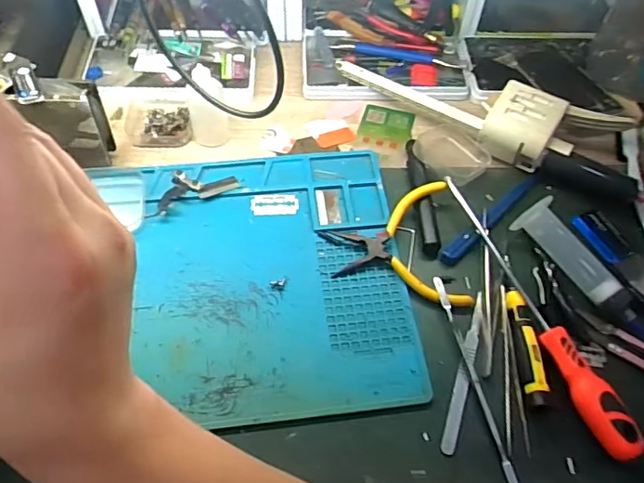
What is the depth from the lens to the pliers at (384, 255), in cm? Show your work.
Opposite edges: (319, 233), (474, 303)
True size across the line of sight ~ 14.6 cm
Size in pixels = sqrt((474 - 319)**2 + (303 - 233)**2) = 170 px
Focal length ~ 540 px
Depth = focal length * true size / size in pixels = 540 * 14.6 / 170 = 46.4 cm
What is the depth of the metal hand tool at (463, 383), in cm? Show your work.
Opposite edges: (481, 295), (446, 454)
True size across the line of sight ~ 12.3 cm
Size in pixels = sqrt((481 - 446)**2 + (454 - 295)**2) = 163 px
Depth = focal length * true size / size in pixels = 540 * 12.3 / 163 = 40.7 cm
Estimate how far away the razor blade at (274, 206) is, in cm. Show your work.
Opposite edges: (250, 205), (299, 204)
True size across the line of sight ~ 4.5 cm
Size in pixels = sqrt((299 - 250)**2 + (205 - 204)**2) = 49 px
Depth = focal length * true size / size in pixels = 540 * 4.5 / 49 = 49.6 cm
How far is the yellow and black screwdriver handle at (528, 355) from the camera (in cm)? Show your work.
Opposite edges: (515, 290), (539, 406)
True size across the line of sight ~ 8.8 cm
Size in pixels = sqrt((539 - 515)**2 + (406 - 290)**2) = 118 px
Depth = focal length * true size / size in pixels = 540 * 8.8 / 118 = 40.3 cm
